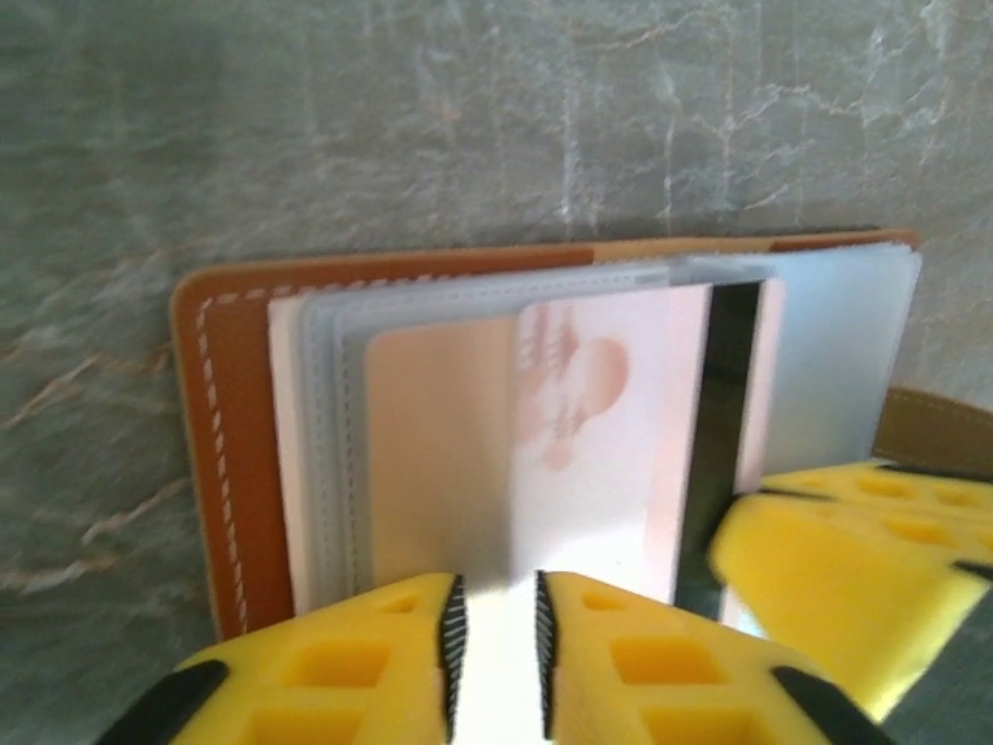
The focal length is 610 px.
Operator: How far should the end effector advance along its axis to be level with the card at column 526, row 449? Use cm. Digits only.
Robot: 0.7
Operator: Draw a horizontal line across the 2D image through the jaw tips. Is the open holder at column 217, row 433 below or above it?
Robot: above
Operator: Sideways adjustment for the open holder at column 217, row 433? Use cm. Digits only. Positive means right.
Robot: -3.3
